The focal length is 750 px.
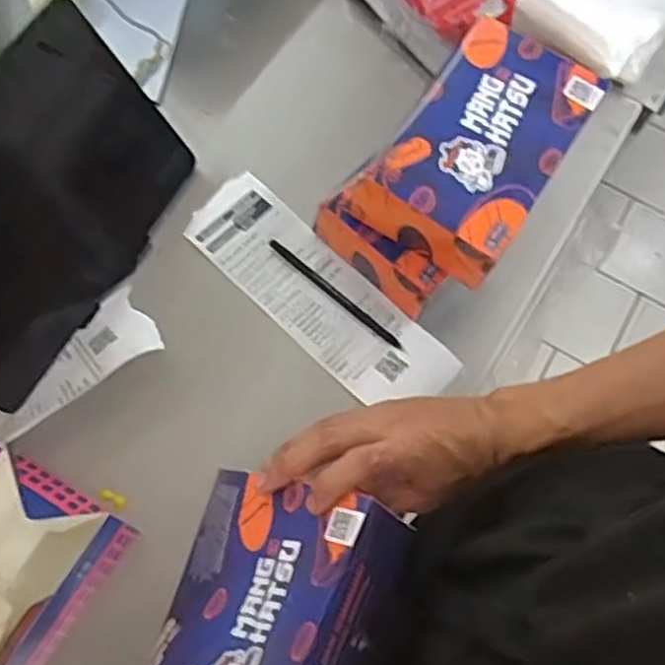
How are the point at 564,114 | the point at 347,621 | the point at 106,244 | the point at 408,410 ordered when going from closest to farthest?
the point at 347,621, the point at 408,410, the point at 564,114, the point at 106,244

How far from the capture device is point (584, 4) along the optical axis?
66.6cm

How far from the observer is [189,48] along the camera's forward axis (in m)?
0.693

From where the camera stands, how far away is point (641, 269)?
1.582 metres

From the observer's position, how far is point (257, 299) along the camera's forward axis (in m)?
0.608

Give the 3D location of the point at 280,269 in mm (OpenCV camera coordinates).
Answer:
(-42, -51, 616)

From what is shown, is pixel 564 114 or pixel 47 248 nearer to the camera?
pixel 564 114

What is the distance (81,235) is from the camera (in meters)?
0.781

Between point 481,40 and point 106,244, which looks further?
point 106,244

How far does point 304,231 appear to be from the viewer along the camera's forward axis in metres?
0.632

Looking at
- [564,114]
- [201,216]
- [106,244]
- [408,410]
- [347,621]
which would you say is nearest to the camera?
[347,621]

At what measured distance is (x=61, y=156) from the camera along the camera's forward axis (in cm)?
74.0

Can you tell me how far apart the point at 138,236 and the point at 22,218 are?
0.371 feet

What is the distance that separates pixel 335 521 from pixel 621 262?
1322 millimetres

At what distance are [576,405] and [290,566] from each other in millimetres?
207

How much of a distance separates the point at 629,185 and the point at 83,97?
1286mm

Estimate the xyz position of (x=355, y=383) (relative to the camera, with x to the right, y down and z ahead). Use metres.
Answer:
(0.018, 0.040, 0.584)

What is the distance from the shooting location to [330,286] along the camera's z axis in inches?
23.97

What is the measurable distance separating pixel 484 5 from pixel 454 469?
1.265 feet

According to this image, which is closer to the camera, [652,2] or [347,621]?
[347,621]

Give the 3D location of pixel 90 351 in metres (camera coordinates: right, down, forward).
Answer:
(-0.180, 0.014, 0.563)

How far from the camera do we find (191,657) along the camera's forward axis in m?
0.464

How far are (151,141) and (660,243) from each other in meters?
1.242
